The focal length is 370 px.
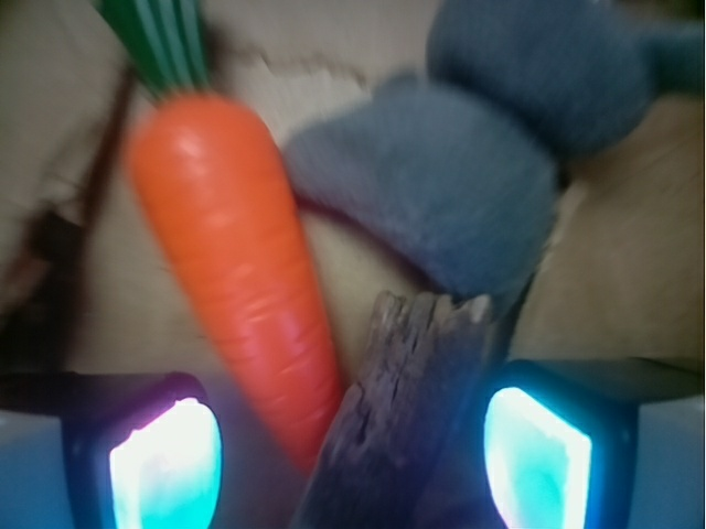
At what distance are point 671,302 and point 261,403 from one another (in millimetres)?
102

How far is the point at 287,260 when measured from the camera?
69 mm

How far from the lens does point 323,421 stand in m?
0.07

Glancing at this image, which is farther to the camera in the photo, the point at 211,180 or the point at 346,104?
the point at 346,104

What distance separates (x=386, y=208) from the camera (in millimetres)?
62

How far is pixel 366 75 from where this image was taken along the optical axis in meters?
0.09

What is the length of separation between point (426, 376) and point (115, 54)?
3.91 inches

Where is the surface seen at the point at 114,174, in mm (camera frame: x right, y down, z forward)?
(-53, -23, 85)

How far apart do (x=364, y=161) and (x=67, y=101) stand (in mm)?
75

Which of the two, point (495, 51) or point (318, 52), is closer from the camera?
point (495, 51)

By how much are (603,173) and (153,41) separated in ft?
0.33

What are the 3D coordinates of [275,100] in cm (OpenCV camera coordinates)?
(-1.4, -4.0, 8.5)

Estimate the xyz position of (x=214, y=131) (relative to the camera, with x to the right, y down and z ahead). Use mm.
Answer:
(-21, -24, 63)

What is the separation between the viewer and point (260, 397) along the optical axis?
0.07 meters

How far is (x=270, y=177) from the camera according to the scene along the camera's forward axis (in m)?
0.07

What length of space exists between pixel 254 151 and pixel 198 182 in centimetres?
1.1

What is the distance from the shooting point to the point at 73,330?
8.6 cm

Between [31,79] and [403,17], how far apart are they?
9.3 cm

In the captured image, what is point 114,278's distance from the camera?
0.283 ft

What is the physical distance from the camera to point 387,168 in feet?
0.20
